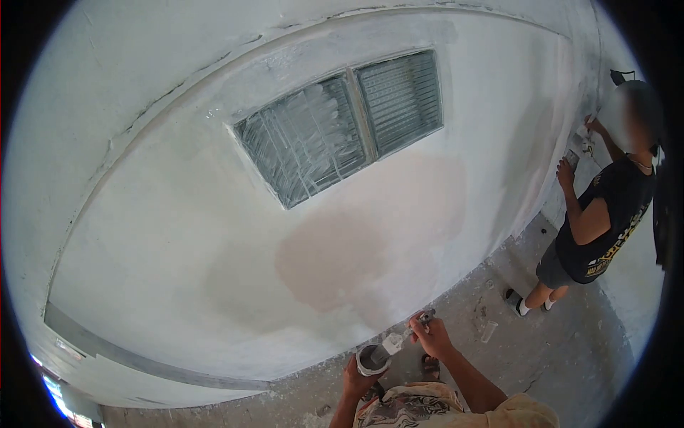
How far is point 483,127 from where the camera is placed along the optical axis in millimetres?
486

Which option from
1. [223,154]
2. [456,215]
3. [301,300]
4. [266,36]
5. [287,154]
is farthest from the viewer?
[456,215]

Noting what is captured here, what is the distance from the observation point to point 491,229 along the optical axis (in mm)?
1075

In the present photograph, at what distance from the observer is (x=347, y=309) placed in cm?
81.5

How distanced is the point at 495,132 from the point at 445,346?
24.95 inches

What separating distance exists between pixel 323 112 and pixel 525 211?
164.1 centimetres

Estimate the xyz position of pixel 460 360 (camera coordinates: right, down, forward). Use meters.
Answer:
(0.299, 0.351, 0.380)

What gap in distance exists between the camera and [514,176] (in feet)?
2.503

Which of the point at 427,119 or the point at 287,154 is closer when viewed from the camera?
the point at 287,154

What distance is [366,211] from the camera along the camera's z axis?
485mm

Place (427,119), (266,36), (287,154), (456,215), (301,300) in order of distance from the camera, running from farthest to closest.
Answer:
1. (456,215)
2. (301,300)
3. (427,119)
4. (287,154)
5. (266,36)

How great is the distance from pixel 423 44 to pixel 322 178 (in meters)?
0.314

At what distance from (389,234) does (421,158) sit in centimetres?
22.7

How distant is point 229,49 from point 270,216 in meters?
0.298

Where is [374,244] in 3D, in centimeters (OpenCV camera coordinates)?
(10.2, 7.9, 58.6)

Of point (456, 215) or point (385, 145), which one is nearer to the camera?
point (385, 145)

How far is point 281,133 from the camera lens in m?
0.297

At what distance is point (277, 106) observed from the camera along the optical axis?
26.9 cm

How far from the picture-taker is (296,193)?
14.83 inches

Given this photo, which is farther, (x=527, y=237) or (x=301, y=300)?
(x=527, y=237)

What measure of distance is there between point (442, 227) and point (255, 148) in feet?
2.254

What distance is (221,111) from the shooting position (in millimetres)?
243

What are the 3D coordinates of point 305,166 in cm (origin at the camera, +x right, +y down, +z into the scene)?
(-5.1, -7.9, 34.9)
